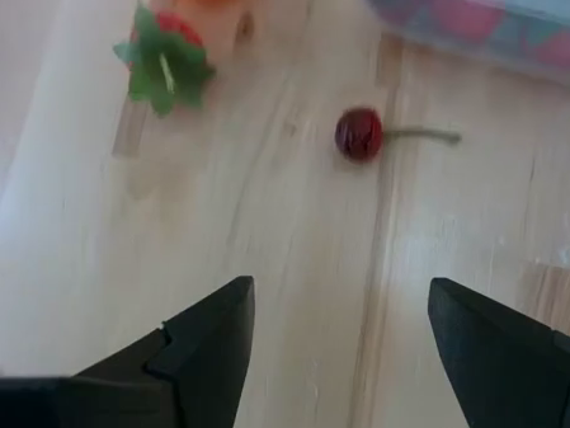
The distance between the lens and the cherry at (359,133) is 15.8 centimeters.
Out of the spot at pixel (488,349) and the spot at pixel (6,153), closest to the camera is the spot at pixel (488,349).
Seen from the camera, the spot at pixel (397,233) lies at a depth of 16.3 centimeters.
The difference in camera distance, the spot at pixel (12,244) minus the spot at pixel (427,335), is 2.8 centimeters.
